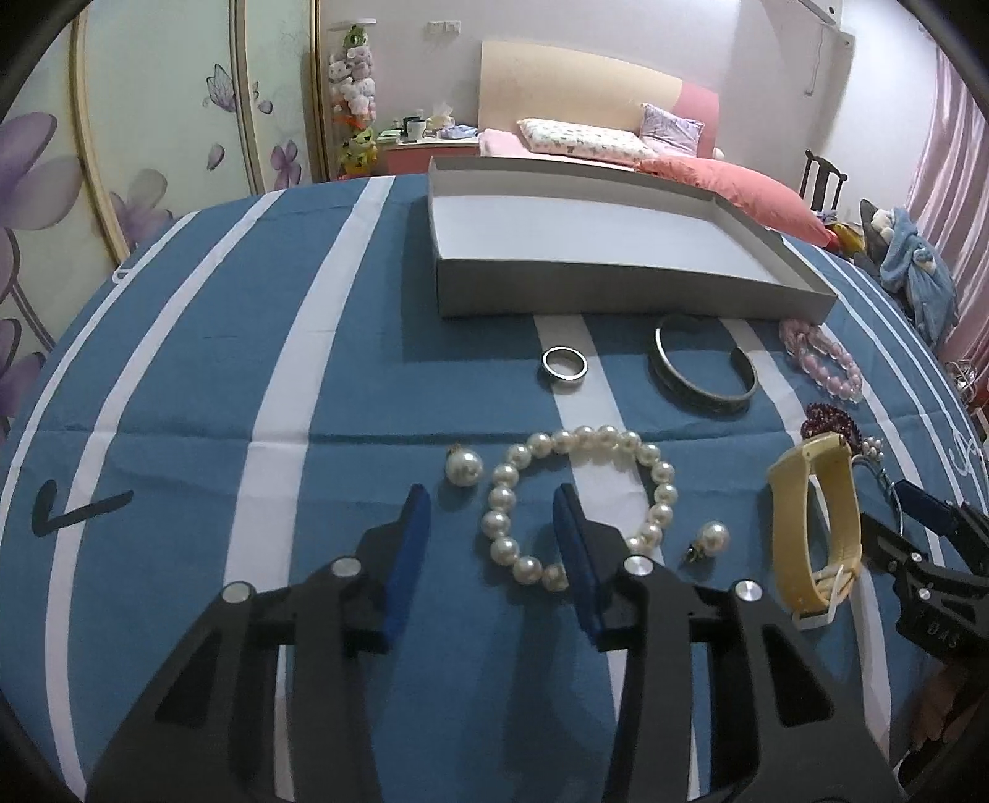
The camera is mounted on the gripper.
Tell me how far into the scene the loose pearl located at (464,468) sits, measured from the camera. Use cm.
It's roughly 12.9 centimetres from the lens.
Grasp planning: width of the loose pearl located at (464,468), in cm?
Looks like 1.3 centimetres.
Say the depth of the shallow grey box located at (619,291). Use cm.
18.9 centimetres, roughly.
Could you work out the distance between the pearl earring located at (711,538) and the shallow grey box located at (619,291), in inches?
Just about 5.2 inches.
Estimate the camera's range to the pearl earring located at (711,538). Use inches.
The camera is 4.5 inches from the pearl earring located at (711,538).
